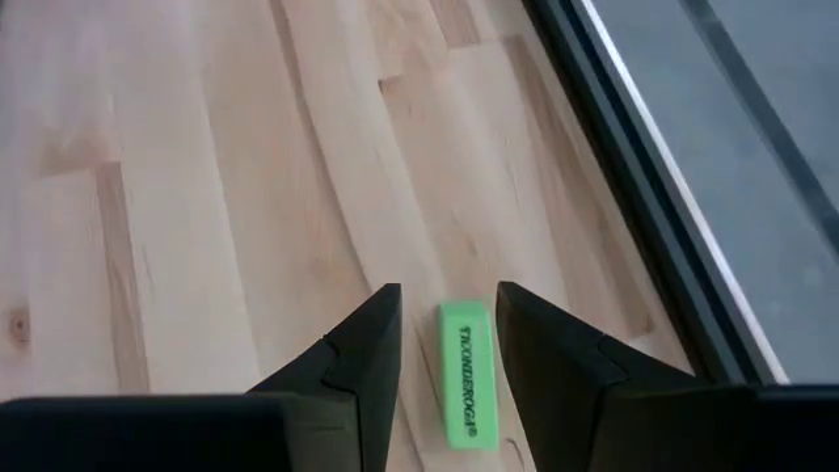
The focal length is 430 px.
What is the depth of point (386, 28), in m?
0.237
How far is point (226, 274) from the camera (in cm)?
19.2
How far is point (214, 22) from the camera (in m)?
0.230
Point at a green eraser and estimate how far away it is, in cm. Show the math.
Position in the image: (462, 374)
Opposite edges: (441, 377), (495, 374)
Size in pixels = √((495 - 441)² + (377 - 374)²) = 54 px
True size ≈ 2.2 cm
Distance from the camera = focal length · true size / size in pixels = 430 · 2.2 / 54 = 17.5 cm
